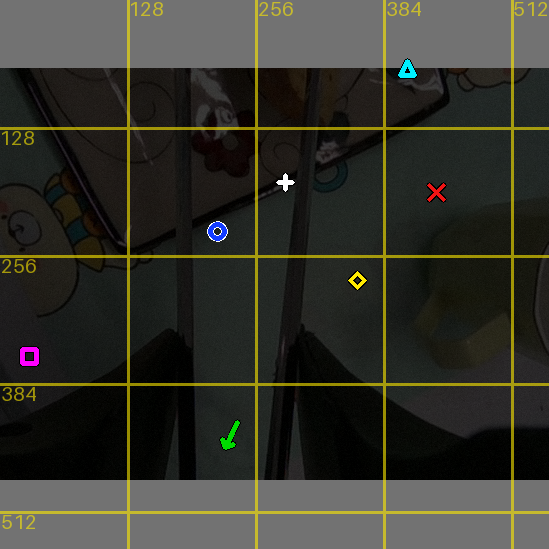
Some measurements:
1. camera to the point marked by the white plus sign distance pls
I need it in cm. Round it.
27
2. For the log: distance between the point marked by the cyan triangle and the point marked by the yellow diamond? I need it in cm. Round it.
13
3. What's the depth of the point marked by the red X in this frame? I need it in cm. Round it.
31
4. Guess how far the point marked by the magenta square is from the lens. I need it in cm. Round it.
27
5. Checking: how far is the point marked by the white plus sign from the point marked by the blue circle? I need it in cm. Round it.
5
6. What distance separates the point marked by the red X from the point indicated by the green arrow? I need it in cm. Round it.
21
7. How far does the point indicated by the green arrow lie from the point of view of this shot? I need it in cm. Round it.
30
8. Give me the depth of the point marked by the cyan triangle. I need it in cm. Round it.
29
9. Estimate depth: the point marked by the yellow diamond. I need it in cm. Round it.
31
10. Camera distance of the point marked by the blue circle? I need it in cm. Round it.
29
